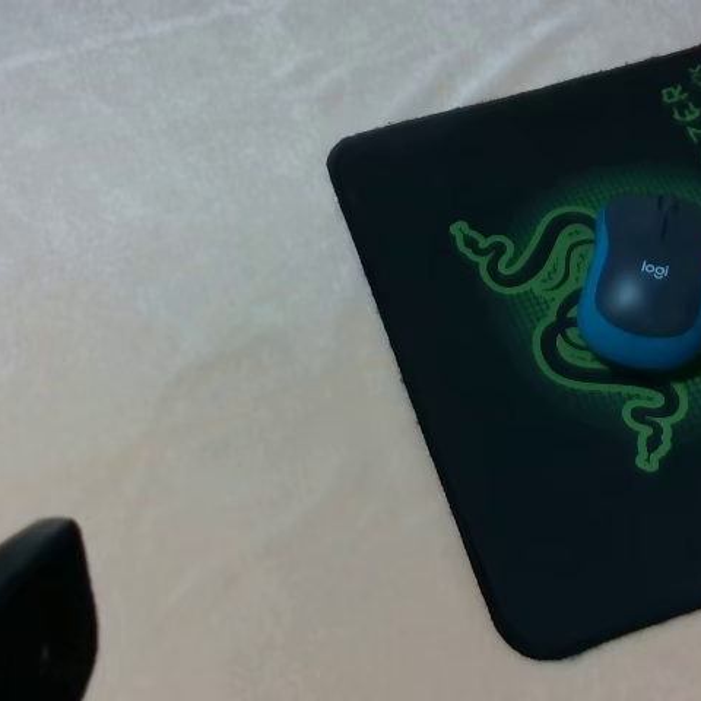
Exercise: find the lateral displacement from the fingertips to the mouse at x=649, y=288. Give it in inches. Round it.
right: 4

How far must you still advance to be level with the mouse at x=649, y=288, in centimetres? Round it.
25

